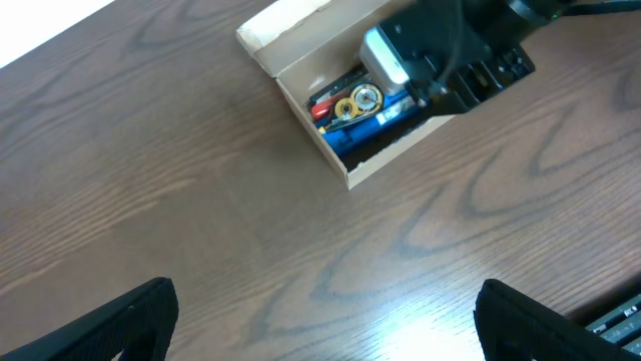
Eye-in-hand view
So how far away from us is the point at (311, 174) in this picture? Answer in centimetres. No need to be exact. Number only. 44
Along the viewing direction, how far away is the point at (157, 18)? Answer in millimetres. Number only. 517
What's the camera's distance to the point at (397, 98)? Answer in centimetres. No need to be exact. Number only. 41
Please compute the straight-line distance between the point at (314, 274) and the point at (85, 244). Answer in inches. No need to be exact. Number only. 13
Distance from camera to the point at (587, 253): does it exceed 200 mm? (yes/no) yes
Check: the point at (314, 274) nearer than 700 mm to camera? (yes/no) yes
